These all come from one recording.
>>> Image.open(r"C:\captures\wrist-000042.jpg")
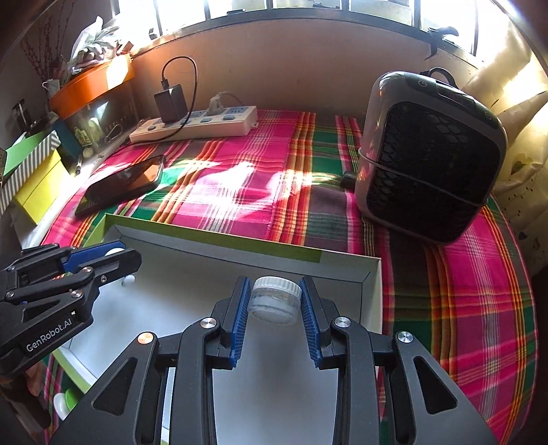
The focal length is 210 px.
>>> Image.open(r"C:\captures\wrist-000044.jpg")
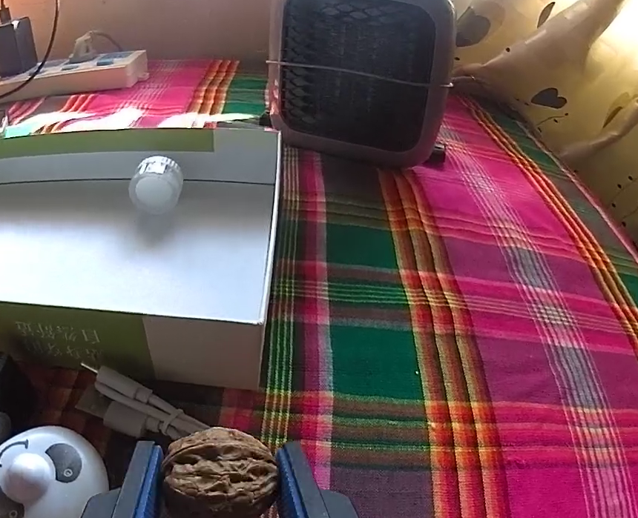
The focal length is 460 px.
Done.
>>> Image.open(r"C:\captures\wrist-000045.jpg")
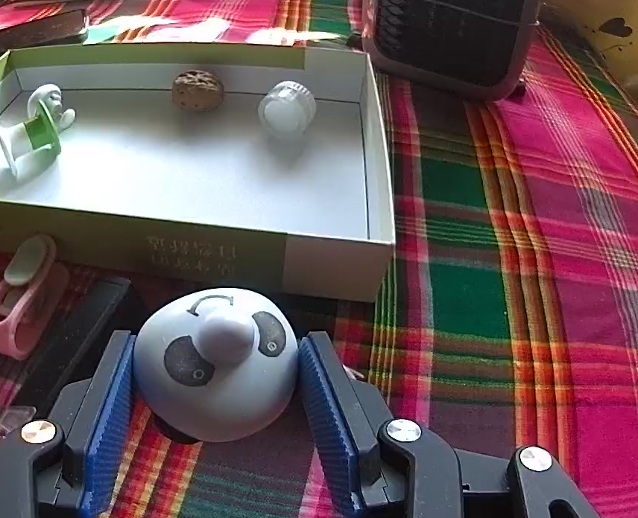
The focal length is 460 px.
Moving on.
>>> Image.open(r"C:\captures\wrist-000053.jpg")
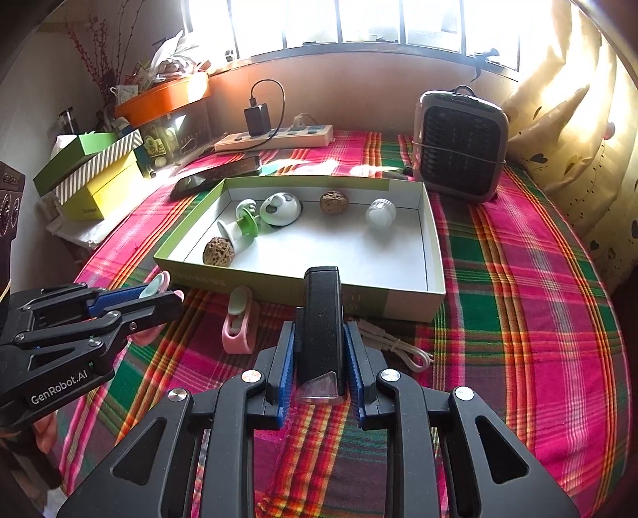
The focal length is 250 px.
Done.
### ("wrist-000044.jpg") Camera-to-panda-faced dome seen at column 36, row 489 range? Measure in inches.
It's 3.7 in away.

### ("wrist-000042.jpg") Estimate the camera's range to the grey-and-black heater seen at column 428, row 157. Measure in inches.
I'd estimate 4.2 in.

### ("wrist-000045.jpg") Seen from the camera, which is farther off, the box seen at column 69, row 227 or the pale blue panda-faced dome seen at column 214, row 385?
The box is deeper.

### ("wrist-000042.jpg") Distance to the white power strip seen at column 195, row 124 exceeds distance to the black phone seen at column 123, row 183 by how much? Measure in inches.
By about 2.4 in.

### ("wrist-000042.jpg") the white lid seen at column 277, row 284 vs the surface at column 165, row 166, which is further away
The surface at column 165, row 166 sits farther back.

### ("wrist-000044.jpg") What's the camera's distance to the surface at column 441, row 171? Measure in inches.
Maybe 12.9 in.

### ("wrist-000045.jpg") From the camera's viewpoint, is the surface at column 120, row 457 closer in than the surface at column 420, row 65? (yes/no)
Yes.

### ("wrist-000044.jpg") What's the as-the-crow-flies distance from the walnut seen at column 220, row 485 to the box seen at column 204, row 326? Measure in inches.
Roughly 2.1 in.

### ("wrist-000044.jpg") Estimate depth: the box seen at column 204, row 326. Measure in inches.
Maybe 5.3 in.

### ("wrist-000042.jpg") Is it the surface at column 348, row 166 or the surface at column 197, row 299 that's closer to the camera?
I'd say the surface at column 197, row 299.

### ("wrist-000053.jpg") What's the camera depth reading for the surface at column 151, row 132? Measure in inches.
The camera is 18.0 in from the surface at column 151, row 132.

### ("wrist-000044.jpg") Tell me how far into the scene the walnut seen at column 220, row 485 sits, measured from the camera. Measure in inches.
3.7 in.

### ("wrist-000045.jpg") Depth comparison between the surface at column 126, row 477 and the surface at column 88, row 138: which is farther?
The surface at column 88, row 138 is further away.

